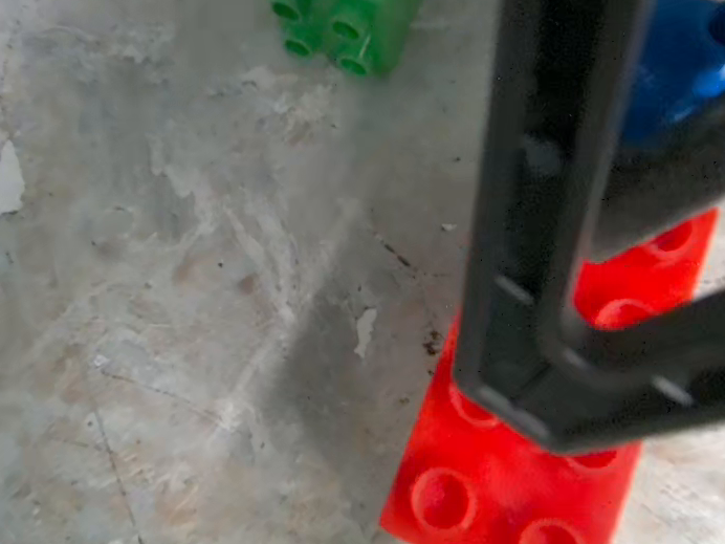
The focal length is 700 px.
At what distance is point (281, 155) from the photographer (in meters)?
0.190

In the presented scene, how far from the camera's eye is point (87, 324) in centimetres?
18.4

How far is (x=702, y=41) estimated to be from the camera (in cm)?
11.9

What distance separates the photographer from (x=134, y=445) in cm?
17.6

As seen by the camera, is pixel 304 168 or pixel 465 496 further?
pixel 304 168

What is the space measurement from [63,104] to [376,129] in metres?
0.093

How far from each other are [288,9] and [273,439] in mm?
100

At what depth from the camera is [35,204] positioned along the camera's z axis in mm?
194

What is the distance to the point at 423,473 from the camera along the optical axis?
0.109 m

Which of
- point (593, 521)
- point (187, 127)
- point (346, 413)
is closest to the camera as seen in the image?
point (593, 521)

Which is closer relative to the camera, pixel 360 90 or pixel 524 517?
pixel 524 517

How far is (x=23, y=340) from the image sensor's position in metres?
0.185

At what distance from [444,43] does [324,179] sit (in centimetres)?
4.7

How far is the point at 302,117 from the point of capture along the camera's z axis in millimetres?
192

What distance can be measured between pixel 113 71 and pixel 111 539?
123mm

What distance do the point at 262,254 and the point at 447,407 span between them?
8.6cm

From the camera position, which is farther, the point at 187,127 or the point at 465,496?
the point at 187,127

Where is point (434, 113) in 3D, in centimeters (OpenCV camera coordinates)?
(1.7, -3.9, 18.9)

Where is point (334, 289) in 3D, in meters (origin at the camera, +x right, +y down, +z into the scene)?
(-0.008, 0.004, 0.181)

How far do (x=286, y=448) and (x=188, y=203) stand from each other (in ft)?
0.220

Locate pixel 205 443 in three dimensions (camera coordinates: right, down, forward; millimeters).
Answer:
(-40, 41, 175)

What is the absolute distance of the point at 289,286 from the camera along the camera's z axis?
0.182 m

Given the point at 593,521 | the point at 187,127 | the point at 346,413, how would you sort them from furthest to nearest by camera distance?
the point at 187,127, the point at 346,413, the point at 593,521
